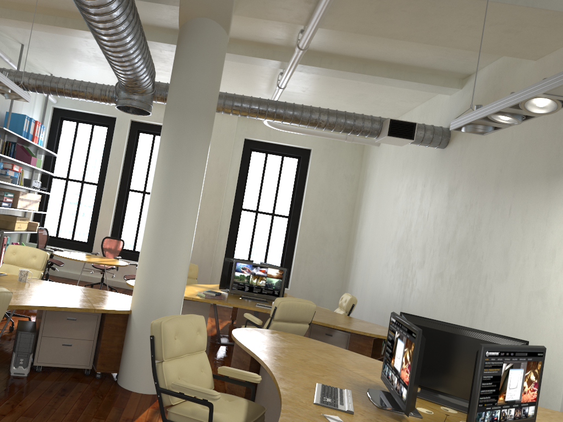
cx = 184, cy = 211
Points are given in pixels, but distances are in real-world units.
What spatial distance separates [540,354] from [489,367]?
622mm

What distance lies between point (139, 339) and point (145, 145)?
13876 mm

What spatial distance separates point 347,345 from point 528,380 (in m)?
3.48

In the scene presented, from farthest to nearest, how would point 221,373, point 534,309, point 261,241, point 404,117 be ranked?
point 261,241, point 404,117, point 534,309, point 221,373

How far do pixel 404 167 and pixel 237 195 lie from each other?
12.9 feet

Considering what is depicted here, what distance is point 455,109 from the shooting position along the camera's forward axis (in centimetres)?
713

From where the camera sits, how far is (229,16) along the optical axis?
15.6 feet

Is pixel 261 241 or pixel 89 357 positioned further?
pixel 261 241

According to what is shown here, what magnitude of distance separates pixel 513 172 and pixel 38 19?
21.8 ft

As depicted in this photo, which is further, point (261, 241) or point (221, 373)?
point (261, 241)

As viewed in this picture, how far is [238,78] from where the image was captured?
8764 mm

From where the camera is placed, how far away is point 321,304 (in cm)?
1117

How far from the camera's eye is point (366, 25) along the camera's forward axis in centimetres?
527

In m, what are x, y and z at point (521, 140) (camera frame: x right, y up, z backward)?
(3.76, 0.78, -5.44)

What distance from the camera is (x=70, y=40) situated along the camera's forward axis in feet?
27.2

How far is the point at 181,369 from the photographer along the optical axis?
331cm

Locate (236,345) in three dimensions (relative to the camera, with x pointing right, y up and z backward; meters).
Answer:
(0.49, -1.26, -4.59)

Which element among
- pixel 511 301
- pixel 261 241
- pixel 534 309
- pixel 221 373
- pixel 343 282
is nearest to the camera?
pixel 221 373

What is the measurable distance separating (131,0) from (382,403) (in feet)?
12.5

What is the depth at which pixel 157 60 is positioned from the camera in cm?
851

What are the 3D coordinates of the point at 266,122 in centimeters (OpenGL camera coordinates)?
(167, 179, -991)

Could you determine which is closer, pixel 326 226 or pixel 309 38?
pixel 309 38

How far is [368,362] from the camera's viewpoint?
432 centimetres
